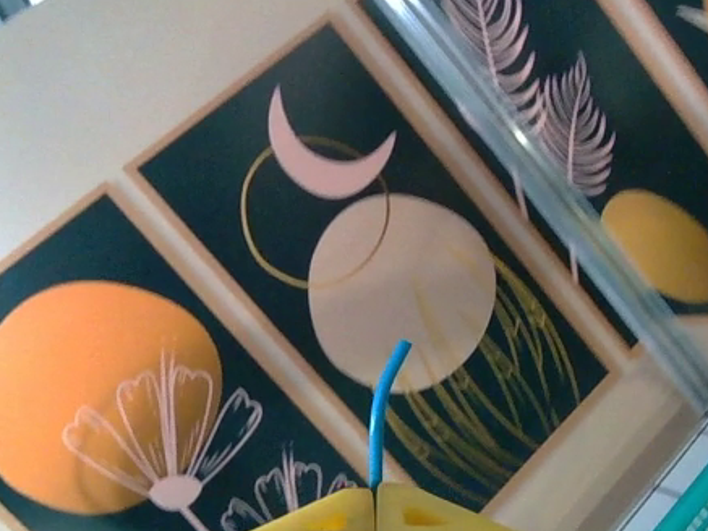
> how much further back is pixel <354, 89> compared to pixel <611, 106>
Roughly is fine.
5 in
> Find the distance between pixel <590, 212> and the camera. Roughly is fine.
34 in
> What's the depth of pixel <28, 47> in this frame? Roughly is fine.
28 in
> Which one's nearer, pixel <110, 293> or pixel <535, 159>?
pixel <110, 293>
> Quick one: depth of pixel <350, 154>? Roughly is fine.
32 in
